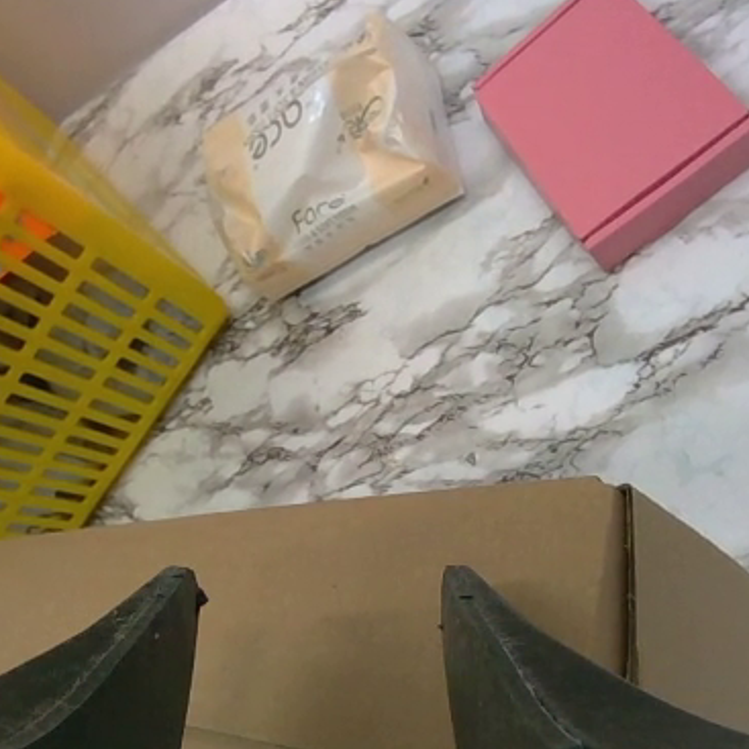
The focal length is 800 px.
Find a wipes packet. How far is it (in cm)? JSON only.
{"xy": [333, 162], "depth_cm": 41.4}
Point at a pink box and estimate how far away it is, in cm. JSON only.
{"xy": [619, 123], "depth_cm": 35.3}
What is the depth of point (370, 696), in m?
0.159
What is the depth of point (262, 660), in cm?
18.2
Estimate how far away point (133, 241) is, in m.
0.436
